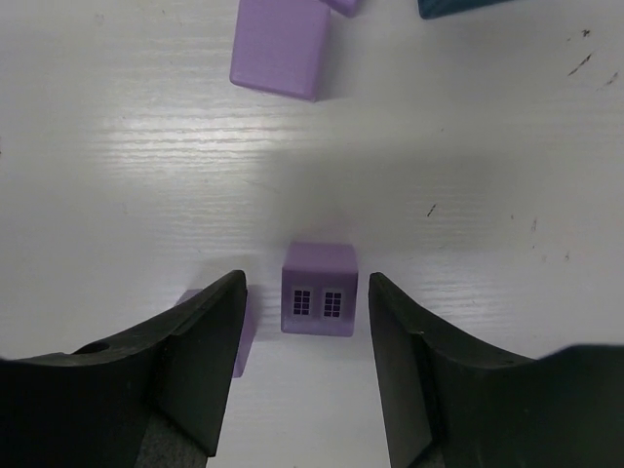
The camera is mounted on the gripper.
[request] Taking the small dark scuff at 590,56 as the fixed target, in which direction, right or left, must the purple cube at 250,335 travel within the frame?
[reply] Right.
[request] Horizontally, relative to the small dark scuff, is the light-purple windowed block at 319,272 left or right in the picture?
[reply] Left.
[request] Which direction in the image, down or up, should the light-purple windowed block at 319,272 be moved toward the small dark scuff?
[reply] Up.
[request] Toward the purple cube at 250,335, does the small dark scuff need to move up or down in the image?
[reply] Down.
